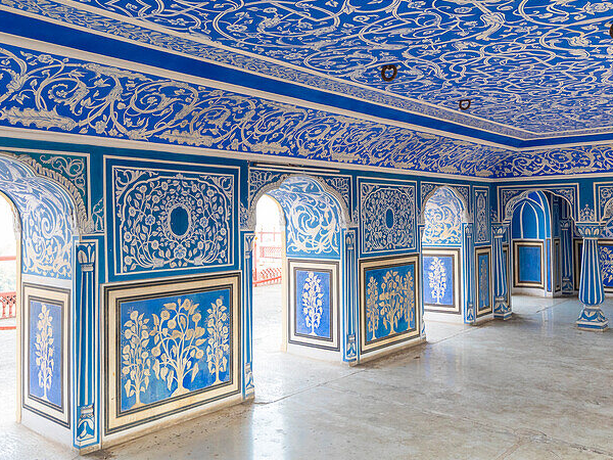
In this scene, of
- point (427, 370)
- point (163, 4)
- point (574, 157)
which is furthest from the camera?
point (574, 157)

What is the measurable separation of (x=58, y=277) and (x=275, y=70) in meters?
2.18

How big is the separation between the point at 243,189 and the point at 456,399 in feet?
8.77

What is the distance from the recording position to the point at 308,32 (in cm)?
328

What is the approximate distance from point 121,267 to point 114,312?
33 centimetres

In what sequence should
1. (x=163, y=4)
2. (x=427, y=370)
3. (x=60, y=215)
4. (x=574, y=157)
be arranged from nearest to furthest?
(x=163, y=4), (x=60, y=215), (x=427, y=370), (x=574, y=157)

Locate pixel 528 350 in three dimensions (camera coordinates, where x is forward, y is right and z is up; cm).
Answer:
(768, 268, -144)

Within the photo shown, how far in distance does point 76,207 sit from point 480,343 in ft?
18.3

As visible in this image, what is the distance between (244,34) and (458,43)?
4.18 ft

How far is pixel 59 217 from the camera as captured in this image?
4.33 meters

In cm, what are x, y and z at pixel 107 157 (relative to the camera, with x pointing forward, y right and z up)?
(436, -145, 53)

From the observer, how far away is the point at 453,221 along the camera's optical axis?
30.1 feet

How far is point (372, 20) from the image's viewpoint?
3.12 metres

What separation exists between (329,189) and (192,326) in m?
2.27

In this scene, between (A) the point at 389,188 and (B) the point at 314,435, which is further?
(A) the point at 389,188

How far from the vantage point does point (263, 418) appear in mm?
5060

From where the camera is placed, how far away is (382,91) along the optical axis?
4894mm

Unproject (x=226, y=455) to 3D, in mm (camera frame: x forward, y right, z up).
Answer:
(4310, -563, -1555)

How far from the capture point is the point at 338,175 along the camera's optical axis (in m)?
6.62

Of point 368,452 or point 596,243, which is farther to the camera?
point 596,243

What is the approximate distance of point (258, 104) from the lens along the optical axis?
4748 mm

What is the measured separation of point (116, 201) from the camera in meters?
4.44

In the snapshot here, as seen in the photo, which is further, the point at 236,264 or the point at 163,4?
the point at 236,264
